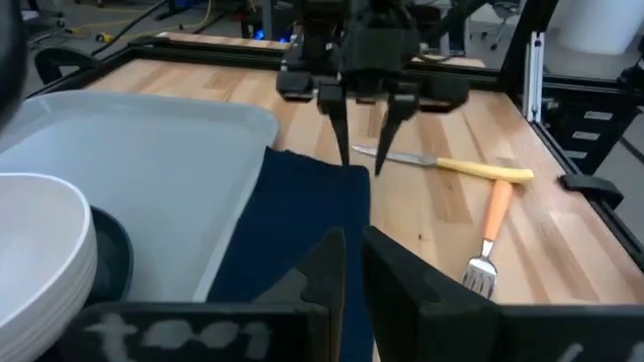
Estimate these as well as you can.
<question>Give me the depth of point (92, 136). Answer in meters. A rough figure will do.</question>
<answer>0.42 m</answer>
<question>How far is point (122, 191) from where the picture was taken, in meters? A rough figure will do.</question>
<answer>0.34 m</answer>
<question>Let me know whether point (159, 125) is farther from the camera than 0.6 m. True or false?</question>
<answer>false</answer>
